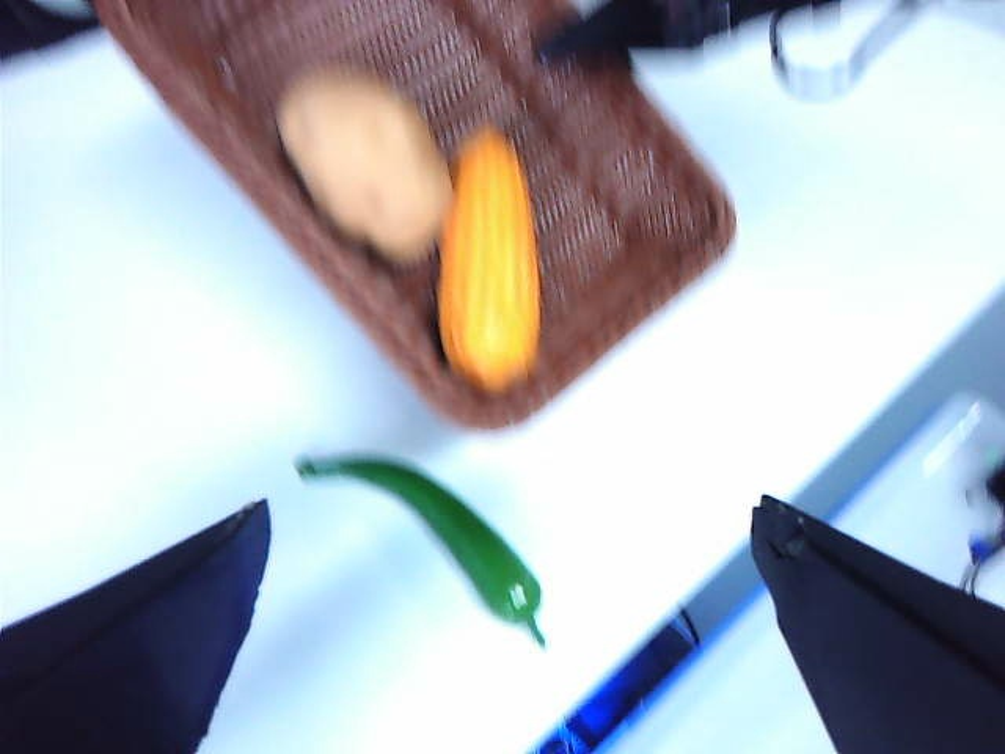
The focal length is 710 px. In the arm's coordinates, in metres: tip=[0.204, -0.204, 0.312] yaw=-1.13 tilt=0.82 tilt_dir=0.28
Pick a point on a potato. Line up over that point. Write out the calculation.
Potato: pixel (361, 148)
Going straight down, the gripper lands at: (427, 658)
Error right in the picture ≈ -0.047 m
Error up in the picture ≈ 0.198 m
Picture right, in the arm's axes = (cos(yaw), sin(yaw)) = (cos(-1.13), sin(-1.13)) = (0.427, -0.904)
Picture up, in the arm's axes = (-sin(yaw), cos(yaw)) = (0.904, 0.427)
Move = error right * picture right + error up * picture up = -0.047 * (0.427, -0.904) + 0.198 * (0.904, 0.427) = (0.159, 0.127) m
New position = tip + move = (0.204, -0.204) + (0.159, 0.127) = (0.363, -0.077) m
Distance to move = sqrt(0.159^2 + 0.127^2) = 0.203 m
Lined up before moving (within 0.02 m)? 0.203 >= 0.02, so no
